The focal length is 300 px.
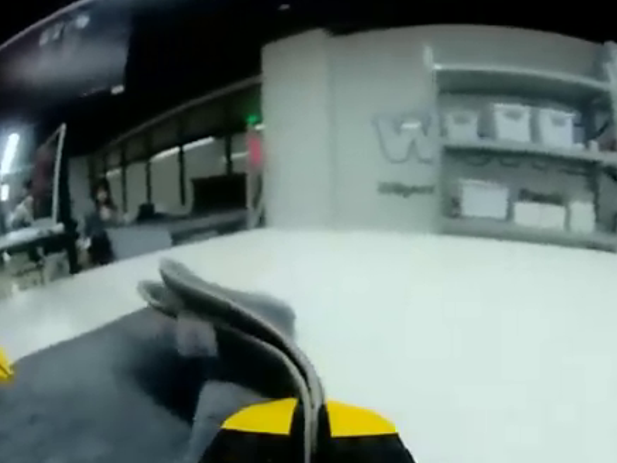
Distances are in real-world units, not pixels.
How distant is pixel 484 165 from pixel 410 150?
65.8 centimetres

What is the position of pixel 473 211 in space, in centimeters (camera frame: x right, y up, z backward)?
(123.0, 17.8, -199.8)

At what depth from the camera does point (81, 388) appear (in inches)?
7.00

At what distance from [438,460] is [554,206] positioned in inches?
95.13

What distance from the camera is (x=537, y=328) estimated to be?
0.877 ft

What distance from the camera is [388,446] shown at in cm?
6.8

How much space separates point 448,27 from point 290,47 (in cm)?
155.4

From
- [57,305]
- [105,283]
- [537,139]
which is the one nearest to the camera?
[57,305]

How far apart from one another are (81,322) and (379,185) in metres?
2.461

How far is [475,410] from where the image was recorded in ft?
0.544

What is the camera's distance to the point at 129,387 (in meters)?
0.195

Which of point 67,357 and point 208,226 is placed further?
point 208,226

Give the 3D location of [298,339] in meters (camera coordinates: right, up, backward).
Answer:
(-0.010, -0.114, -0.303)

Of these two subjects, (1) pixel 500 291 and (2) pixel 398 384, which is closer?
(2) pixel 398 384

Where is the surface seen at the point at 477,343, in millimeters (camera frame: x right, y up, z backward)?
(177, -111, -259)

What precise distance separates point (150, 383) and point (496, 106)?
7.206ft

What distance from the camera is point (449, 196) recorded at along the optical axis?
205.5 cm

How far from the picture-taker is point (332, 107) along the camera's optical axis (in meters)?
2.592

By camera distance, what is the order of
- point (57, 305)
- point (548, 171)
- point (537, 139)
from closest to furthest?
point (57, 305)
point (537, 139)
point (548, 171)

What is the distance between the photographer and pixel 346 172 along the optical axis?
263.7cm

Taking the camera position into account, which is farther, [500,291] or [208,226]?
[208,226]

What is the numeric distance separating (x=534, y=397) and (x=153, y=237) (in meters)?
2.475

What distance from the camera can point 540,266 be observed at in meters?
0.519
